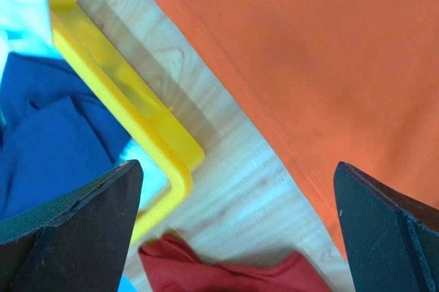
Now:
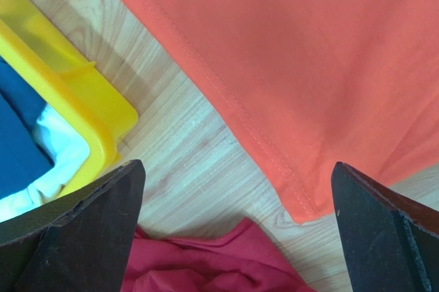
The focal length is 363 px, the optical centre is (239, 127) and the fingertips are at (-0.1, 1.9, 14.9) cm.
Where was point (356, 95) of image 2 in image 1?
[405, 152]
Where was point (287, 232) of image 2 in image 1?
[333, 266]
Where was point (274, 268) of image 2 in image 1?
out of view
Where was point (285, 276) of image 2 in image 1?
out of view
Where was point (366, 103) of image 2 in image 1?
[413, 159]
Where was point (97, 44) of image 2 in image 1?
[174, 91]
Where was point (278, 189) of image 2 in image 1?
[329, 227]
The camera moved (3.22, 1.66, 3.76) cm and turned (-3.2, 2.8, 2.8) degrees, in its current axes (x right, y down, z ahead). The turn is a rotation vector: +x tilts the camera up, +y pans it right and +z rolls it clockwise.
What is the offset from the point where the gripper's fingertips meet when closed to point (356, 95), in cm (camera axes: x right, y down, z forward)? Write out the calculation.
Same point in image 1: (405, 152)
Lens distortion: small
Corrected for the turn = (405, 152) rotated by (3.2, -2.8, -2.8) degrees = (384, 124)
Parallax in y = 124 - 95 = 29 px
Pixels from centre = 124 - 127 = -3 px
Depth = (focal length · move down - pixels from centre · move ahead) / parallax = (363 · 1.66 - (-3) · 3.76) / 29 = (602.58 - (-11.28)) / 29 = 613.86 / 29 = 21.2 cm
Right of the camera = (x - centre x) · depth / focal length = (356 - 239) · 21.2 / 363 = 6.8 cm
Down from the camera = (y - centre y) · depth / focal length = (95 - 127) · 21.2 / 363 = -1.9 cm
Offset = (right, down, depth) - fingertips = (6.8, -1.9, 21.2) - (-0.1, 1.9, 14.9) = (6.9, -3.8, 6.3) cm
Between the fingers? no
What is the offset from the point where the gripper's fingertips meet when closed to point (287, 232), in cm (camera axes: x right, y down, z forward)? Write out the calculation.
Same point in image 1: (333, 266)
Lens distortion: small
Corrected for the turn = (333, 266) rotated by (3.2, -2.8, -2.8) degrees = (319, 238)
Parallax in x = 319 - 287 = 32 px
Pixels from centre = 319 - 239 = 80 px
Depth = (focal length · move right - pixels from centre · move ahead) / parallax = (363 · 3.22 - 80 · 3.76) / 32 = (1168.86 - 300.8) / 32 = 868.06 / 32 = 27.1 cm
Right of the camera = (x - centre x) · depth / focal length = (287 - 239) · 27.1 / 363 = 3.6 cm
Down from the camera = (y - centre y) · depth / focal length = (232 - 127) · 27.1 / 363 = 7.8 cm
Offset = (right, down, depth) - fingertips = (3.6, 7.8, 27.1) - (-0.1, 1.9, 14.9) = (3.7, 5.9, 12.2) cm
Between the fingers? no
